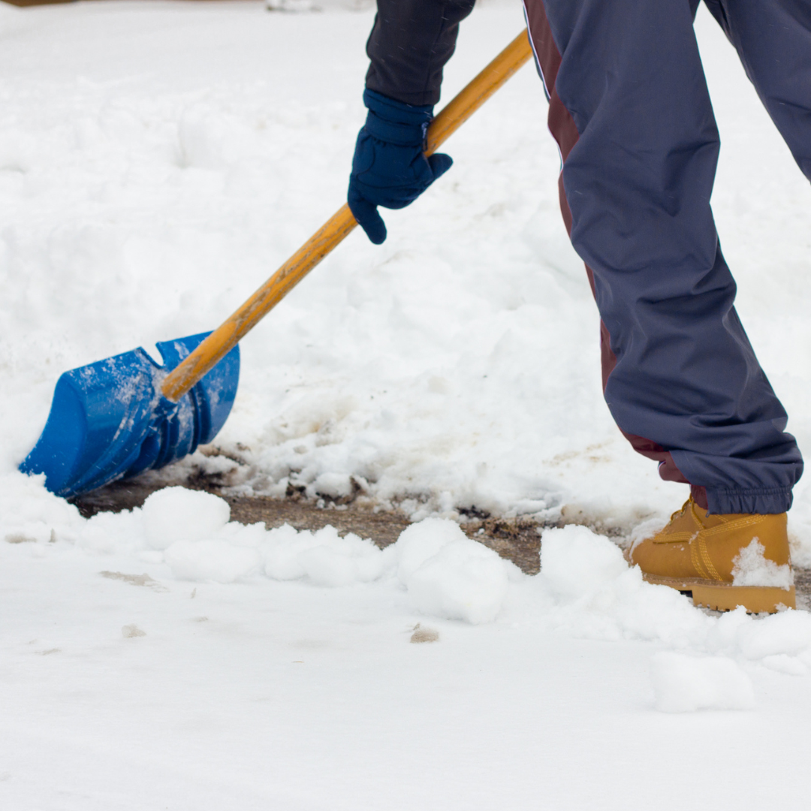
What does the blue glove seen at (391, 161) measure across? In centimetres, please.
15 centimeters
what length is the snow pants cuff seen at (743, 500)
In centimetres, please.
13 centimeters
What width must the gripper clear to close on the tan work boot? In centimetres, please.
12 centimeters
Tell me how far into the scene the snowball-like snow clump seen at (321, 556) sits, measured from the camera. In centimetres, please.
168 centimeters
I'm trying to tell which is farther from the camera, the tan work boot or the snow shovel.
the snow shovel
